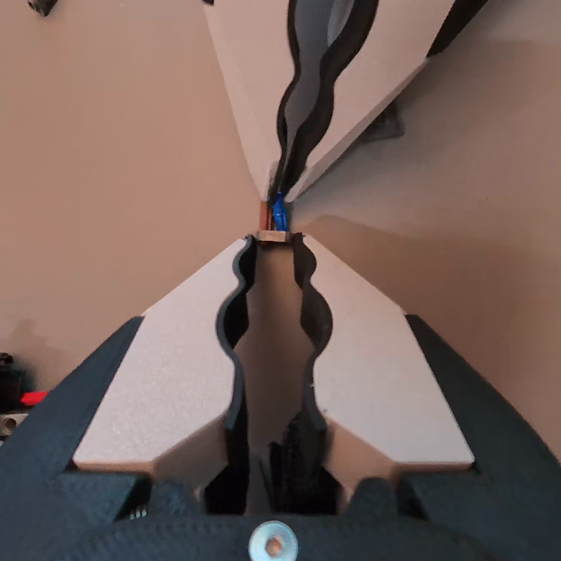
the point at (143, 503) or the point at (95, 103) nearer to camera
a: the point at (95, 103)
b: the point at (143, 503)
b
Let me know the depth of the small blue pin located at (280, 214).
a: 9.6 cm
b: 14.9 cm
b
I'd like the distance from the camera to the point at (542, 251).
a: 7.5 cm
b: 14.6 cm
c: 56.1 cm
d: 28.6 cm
b
